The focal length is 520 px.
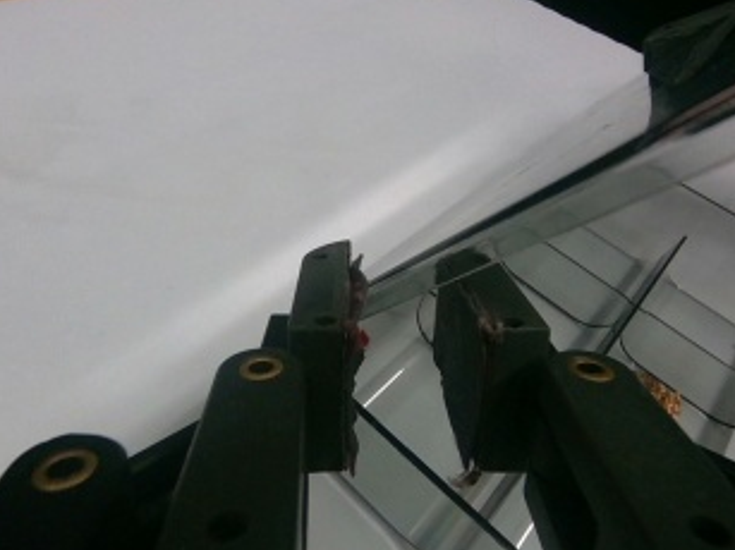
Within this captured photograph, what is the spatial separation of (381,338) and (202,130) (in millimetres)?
147

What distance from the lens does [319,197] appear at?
24.4cm

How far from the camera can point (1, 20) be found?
0.293 metres

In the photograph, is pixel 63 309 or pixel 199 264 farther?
pixel 199 264

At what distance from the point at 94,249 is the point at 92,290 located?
2.0cm

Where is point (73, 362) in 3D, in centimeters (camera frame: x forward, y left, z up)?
(16.9, 9.8, -2.9)

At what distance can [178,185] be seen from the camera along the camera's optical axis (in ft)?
0.761

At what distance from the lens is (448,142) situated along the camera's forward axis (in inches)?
11.50

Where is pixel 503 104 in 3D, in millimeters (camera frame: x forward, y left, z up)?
(331, -86, 108)

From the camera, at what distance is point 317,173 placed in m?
0.255

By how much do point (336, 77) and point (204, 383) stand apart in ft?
0.707

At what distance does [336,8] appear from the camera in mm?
379

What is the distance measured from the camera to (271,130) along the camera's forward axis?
27.1 cm

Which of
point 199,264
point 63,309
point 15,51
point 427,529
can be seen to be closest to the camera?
point 427,529

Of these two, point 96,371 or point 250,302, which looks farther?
point 250,302

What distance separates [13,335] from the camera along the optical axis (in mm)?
171

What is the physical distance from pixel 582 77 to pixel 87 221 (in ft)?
1.112

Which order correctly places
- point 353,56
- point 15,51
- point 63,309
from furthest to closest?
point 353,56
point 15,51
point 63,309

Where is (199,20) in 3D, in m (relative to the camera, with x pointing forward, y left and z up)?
(0.333, 0.110, 0.167)

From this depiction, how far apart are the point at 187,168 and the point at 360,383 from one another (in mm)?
133

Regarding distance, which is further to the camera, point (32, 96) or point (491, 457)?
point (32, 96)

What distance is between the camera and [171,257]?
0.205 meters

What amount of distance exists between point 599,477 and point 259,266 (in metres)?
0.172
